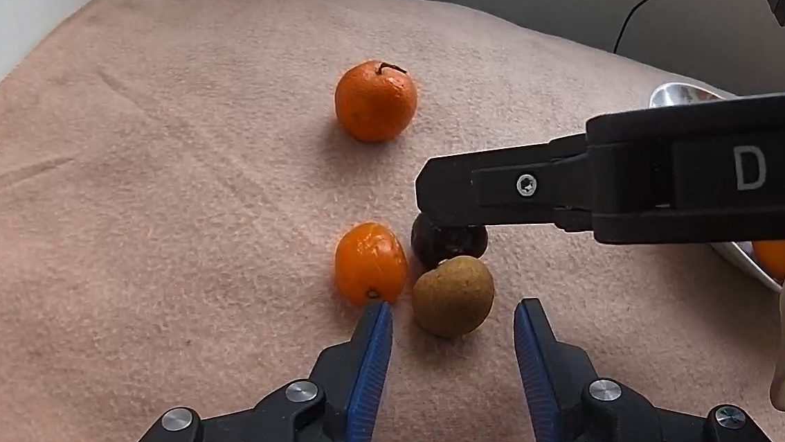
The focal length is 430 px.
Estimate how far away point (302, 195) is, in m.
0.158
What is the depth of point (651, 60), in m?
0.492
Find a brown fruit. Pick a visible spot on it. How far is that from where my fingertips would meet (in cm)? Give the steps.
Where the fingertips would meet: pixel (452, 312), depth ≈ 13.1 cm
Brown fruit: pixel (452, 298), depth ≈ 12.7 cm
Forward = object depth - fingertip depth = 12.7 - 13.1 = -0.4 cm
Right of the fingertips ≈ 0.0 cm
Down from the fingertips ≈ -0.5 cm
Distance = sqrt(forward^2 + right^2 + down^2) = sqrt((-0.4)^2 + 0.0^2 + (-0.5)^2) = 0.6 cm
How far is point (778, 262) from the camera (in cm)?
16.7
